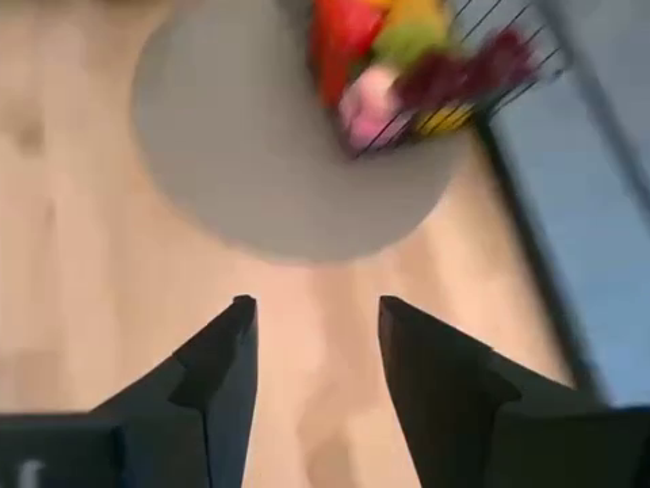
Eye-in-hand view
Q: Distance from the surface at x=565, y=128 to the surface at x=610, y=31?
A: It's about 23.1 inches.
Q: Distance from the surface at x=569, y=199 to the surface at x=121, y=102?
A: It's about 63.3 inches.
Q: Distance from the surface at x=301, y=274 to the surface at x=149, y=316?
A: It's about 6.0 inches.
